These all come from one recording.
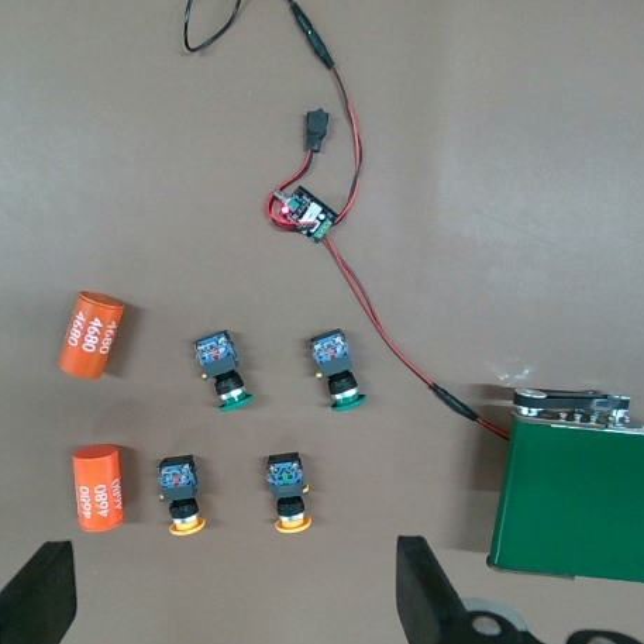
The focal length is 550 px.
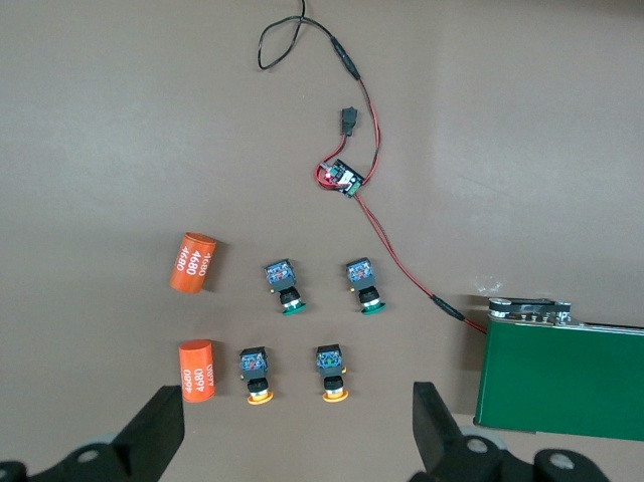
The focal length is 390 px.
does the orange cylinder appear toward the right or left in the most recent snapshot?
left
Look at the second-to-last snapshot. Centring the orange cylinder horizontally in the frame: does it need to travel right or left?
right
